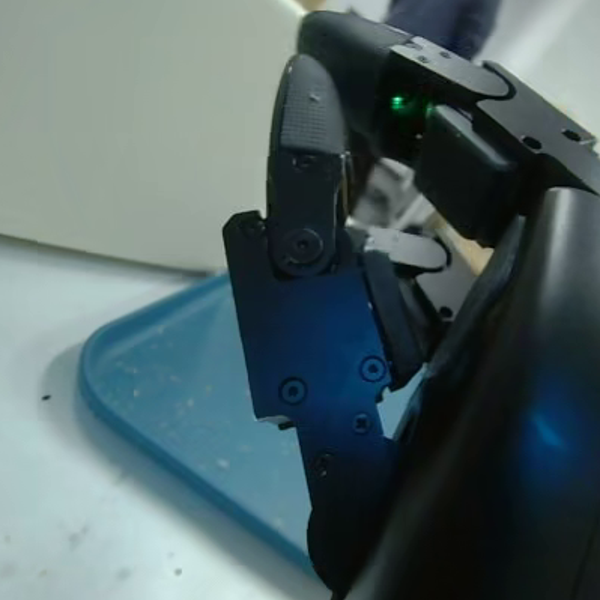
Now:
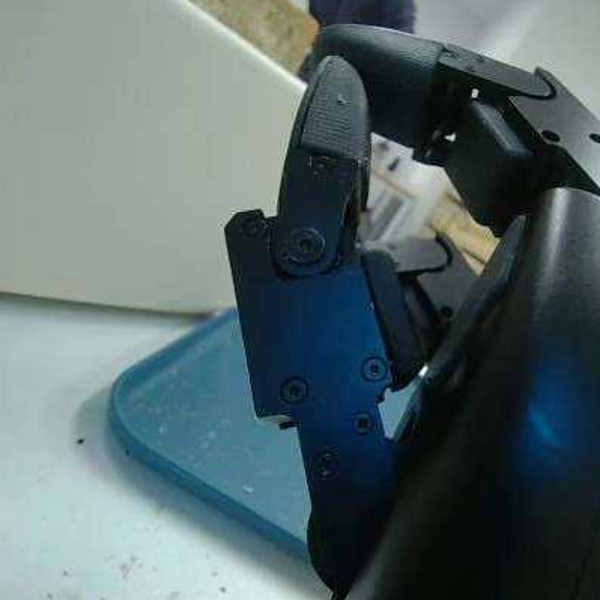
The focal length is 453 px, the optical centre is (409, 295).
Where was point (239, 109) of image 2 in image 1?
[247, 52]
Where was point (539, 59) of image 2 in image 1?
[592, 33]
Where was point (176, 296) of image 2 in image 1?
[172, 251]
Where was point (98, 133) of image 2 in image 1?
[87, 65]
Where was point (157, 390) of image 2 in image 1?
[138, 349]
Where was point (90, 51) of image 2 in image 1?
out of view
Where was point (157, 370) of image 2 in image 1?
[140, 328]
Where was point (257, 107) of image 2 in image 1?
[268, 52]
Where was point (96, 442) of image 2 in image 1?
[64, 400]
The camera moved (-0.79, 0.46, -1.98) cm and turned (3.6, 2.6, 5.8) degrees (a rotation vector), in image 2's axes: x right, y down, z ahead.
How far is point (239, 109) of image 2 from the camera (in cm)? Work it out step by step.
Match in image 1: (247, 52)
Lens distortion: small
Without the rotation = (247, 52) rotated by (-3.6, -2.6, -5.8) degrees = (206, 102)
Parallax in x = 206 - 239 = -33 px
Pixels from centre = 206 - 409 = -203 px
Depth = (focal length * move right - pixels from centre * move ahead) / parallax = (453 * (-0.79) - (-203) * (-1.98)) / (-33) = (-357.87 - 401.94) / (-33) = -759.81 / (-33) = 23.0 cm
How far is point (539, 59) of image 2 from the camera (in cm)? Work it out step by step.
Match in image 1: (592, 33)
Lens distortion: small
Without the rotation = (592, 33) rotated by (-3.6, -2.6, -5.8) degrees = (538, 58)
Parallax in x = 538 - 539 = -1 px, too small to triangulate
Depth ~ 293.1 cm
